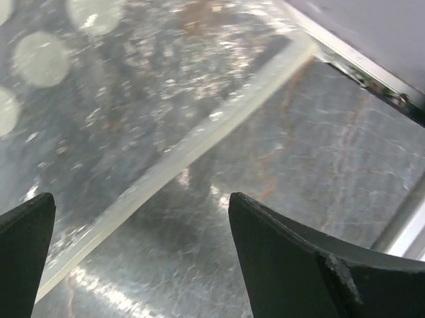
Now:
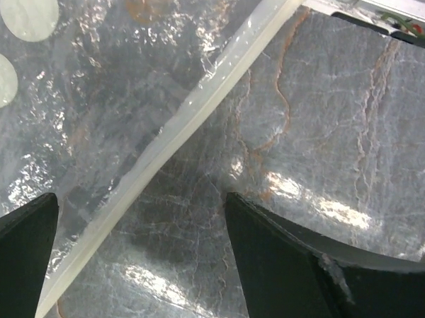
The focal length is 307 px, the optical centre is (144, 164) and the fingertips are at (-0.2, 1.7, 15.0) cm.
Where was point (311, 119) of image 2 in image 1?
[304, 142]
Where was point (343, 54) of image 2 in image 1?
[334, 96]
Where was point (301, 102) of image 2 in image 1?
[299, 127]
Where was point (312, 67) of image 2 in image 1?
[310, 101]
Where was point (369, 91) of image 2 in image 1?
[347, 127]
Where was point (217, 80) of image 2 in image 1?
[242, 100]
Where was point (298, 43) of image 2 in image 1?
[303, 81]
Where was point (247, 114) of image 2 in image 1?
[258, 130]
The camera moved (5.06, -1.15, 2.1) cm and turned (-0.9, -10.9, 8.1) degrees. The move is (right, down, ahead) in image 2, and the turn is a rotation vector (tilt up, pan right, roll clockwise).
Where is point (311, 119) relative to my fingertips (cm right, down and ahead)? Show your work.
Match in image 1: (304, 142)
Lens distortion: small
Corrected for the turn = (304, 142) rotated by (0.9, 10.9, -8.1) degrees = (382, 104)
Parallax in x = 382 - 311 = 71 px
Pixels from centre = 382 - 144 = 238 px
Depth = (focal length · move right - pixels from centre · move ahead) / parallax = (307 · 5.06 - 238 · 2.1) / 71 = (1553.42 - 499.8) / 71 = 1053.62 / 71 = 14.8 cm
Right of the camera = (x - centre x) · depth / focal length = (311 - 144) · 14.8 / 307 = 8.1 cm
Down from the camera = (y - centre y) · depth / focal length = (119 - 164) · 14.8 / 307 = -2.2 cm
Offset = (right, down, depth) - fingertips = (8.1, -2.2, 14.8) - (-0.2, 1.7, 15.0) = (8.3, -3.9, -0.2) cm
Between the fingers? no
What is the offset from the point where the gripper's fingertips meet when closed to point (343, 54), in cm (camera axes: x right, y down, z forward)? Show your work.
Match in image 1: (334, 96)
Lens distortion: small
Corrected for the turn = (334, 96) rotated by (0.9, 10.9, -8.1) degrees = (413, 45)
Parallax in x = 413 - 343 = 70 px
Pixels from centre = 413 - 144 = 269 px
Depth = (focal length · move right - pixels from centre · move ahead) / parallax = (307 · 5.06 - 269 · 2.1) / 70 = (1553.42 - 564.9) / 70 = 988.52 / 70 = 14.1 cm
Right of the camera ≈ 9.3 cm
Down from the camera ≈ -5.1 cm
Offset = (right, down, depth) - fingertips = (9.3, -5.1, 14.1) - (-0.2, 1.7, 15.0) = (9.5, -6.8, -0.9) cm
Between the fingers? no
